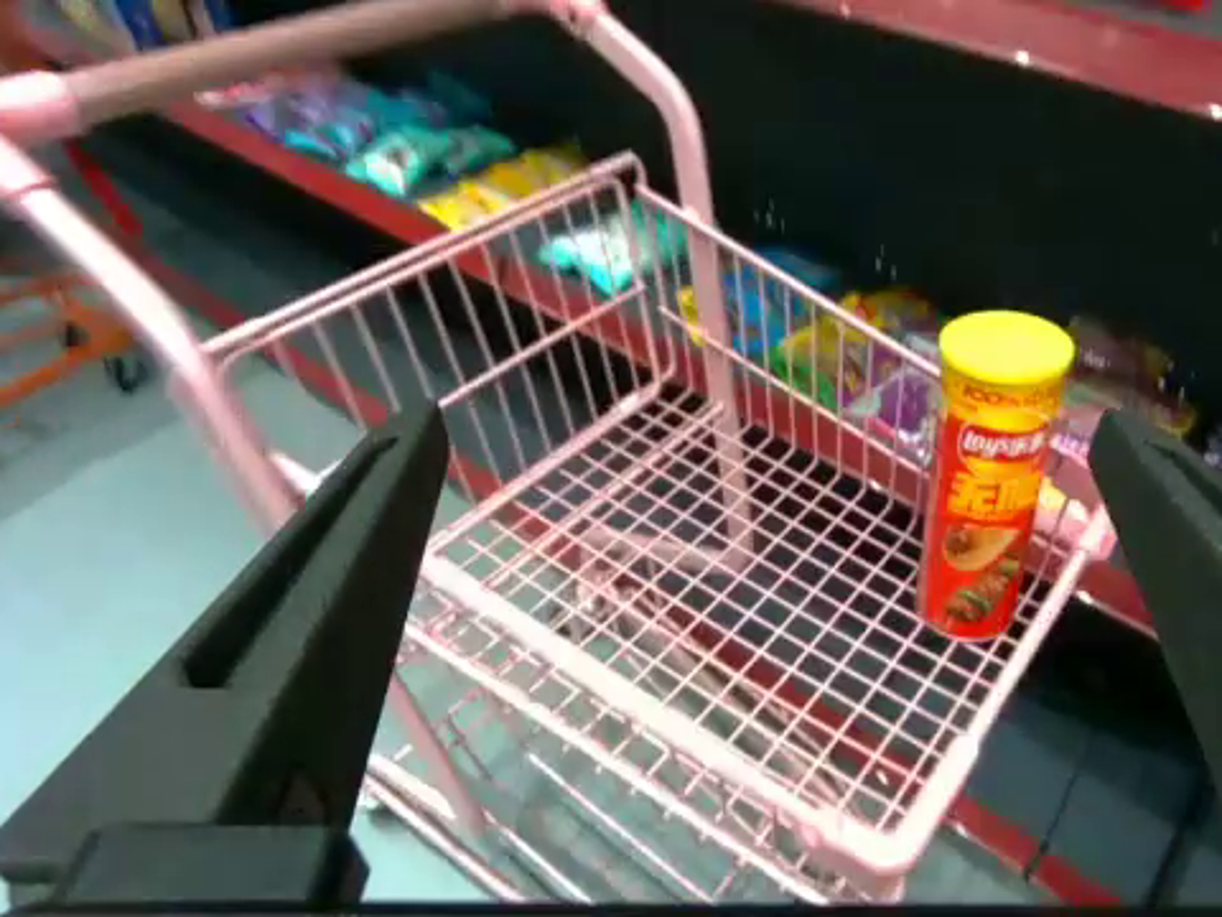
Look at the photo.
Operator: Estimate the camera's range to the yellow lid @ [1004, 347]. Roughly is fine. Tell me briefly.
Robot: I'd estimate 0.44 m.
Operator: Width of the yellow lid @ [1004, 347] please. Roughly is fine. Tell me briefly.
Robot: Roughly 0.07 m.
